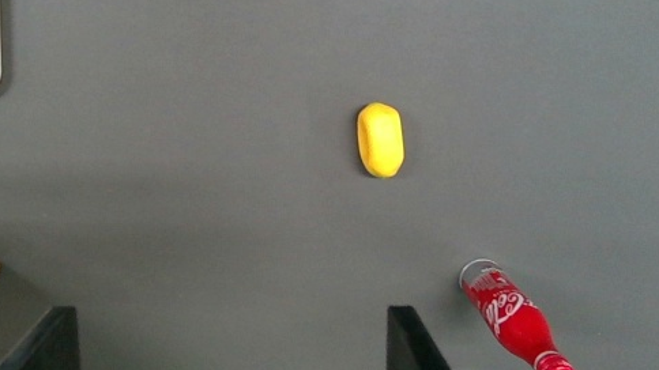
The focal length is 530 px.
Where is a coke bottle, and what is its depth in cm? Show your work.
Pixel: (518, 323)
Edge pixels: (501, 342), (537, 309)
Size in pixels = sqrt((537 - 501)^2 + (342 - 309)^2) = 49 px
Actual size: about 4.9 cm
Depth = focal length * actual size / size in pixels = 530 * 4.9 / 49 = 53.0 cm
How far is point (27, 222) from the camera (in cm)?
62.3
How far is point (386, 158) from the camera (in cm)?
55.1
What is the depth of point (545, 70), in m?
0.577
